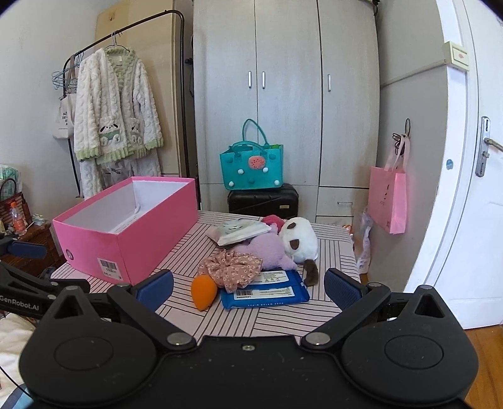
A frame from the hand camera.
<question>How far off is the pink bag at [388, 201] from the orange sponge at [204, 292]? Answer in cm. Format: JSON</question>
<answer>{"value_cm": 89}</answer>
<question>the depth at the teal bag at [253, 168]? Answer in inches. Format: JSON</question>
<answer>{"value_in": 43}</answer>
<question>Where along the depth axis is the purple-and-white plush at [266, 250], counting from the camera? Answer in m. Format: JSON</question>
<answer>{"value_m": 0.40}</answer>
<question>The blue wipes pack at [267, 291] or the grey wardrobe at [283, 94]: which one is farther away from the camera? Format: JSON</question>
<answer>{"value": "grey wardrobe"}</answer>
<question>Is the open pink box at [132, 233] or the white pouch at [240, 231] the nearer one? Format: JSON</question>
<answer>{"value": "open pink box"}</answer>
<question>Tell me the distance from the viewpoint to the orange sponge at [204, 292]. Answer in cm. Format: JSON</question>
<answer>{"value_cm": 32}</answer>
